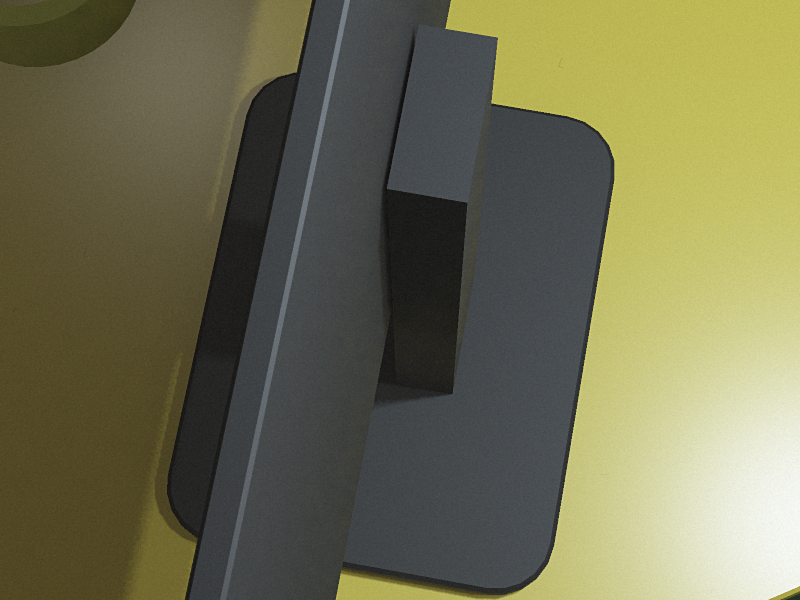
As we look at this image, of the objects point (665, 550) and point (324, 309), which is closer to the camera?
point (324, 309)

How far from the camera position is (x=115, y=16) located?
90.2 cm

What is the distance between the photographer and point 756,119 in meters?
0.900

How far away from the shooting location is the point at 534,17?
3.000 feet

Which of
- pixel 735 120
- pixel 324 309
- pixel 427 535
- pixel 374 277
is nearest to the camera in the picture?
pixel 324 309

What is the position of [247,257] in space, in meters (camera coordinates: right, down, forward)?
(-0.068, -0.019, 0.875)

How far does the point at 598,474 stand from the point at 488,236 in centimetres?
11.6

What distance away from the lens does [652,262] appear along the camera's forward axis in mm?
883

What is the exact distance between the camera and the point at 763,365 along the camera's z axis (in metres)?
0.870

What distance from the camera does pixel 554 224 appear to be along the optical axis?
87.7 cm

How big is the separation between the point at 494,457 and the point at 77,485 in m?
0.183

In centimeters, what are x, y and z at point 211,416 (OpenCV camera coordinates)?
(-8.2, 5.1, 85.6)

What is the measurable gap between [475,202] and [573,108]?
0.756ft

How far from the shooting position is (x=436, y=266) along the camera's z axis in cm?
67.0

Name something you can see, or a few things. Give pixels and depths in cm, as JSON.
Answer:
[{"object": "monitor", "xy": [332, 294], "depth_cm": 49.7}]

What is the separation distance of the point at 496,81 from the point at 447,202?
316 millimetres

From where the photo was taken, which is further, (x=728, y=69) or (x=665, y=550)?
(x=728, y=69)

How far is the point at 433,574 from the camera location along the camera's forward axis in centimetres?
83.7
